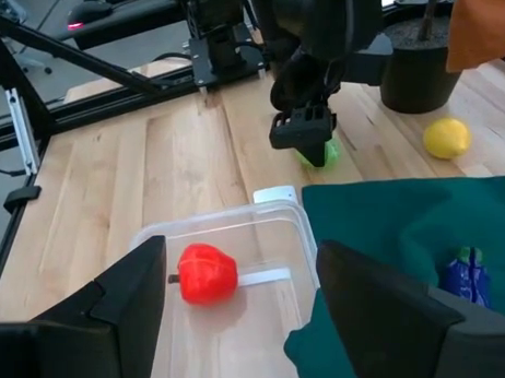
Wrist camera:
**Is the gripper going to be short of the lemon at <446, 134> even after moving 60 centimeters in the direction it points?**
Nope

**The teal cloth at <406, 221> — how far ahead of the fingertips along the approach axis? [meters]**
It's 0.227 meters.

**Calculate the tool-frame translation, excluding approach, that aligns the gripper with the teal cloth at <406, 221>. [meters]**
It's 0.190 meters to the right and 0.094 meters down.

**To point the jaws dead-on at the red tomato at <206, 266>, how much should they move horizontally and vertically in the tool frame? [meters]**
The sideways and vertical offset from the gripper's axis to the red tomato at <206, 266> is 0.010 meters to the left and 0.120 meters down.

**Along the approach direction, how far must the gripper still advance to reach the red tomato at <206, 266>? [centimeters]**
18.6 centimeters ahead.

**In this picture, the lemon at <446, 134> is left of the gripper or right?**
That's right.

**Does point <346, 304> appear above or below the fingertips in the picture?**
In the picture, point <346, 304> is below the fingertips.

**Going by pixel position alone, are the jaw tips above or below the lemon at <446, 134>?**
The jaw tips appear below the lemon at <446, 134> in the image.

